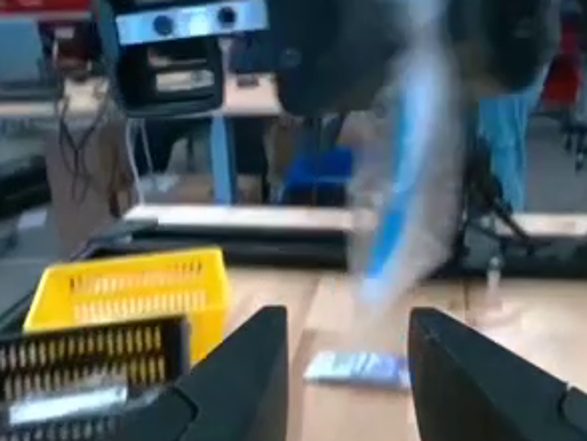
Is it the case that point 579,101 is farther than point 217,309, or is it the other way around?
point 579,101

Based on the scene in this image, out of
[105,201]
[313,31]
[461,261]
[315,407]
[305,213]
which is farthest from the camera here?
[105,201]

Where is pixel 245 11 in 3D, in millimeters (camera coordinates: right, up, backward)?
(-14, 62, -193)

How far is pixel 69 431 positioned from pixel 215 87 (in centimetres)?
25.6

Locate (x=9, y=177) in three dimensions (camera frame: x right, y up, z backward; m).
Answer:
(-1.474, 0.223, -3.350)

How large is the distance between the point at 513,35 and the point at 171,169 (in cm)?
257.0

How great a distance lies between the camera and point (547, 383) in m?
0.07

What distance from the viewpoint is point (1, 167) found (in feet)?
11.46

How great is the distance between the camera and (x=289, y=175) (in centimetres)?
266.7

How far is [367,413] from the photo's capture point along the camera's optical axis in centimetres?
44.7

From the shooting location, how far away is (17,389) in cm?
46.2

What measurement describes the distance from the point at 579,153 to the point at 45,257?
3.05 m

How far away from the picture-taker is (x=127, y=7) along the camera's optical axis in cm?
20.0

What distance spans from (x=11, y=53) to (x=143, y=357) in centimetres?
217.9

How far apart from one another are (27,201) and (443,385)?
362.0 cm

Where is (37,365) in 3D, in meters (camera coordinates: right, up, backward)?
(-0.185, -0.104, -0.464)

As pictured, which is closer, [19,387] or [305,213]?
[19,387]

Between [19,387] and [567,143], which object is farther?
[567,143]

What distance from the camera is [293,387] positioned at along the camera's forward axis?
47.8 centimetres

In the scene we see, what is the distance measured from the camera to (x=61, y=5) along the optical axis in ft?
14.02

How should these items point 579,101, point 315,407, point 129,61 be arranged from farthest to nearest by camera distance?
point 579,101 → point 315,407 → point 129,61

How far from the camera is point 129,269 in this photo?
0.58 m

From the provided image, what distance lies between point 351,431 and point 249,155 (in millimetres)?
1993
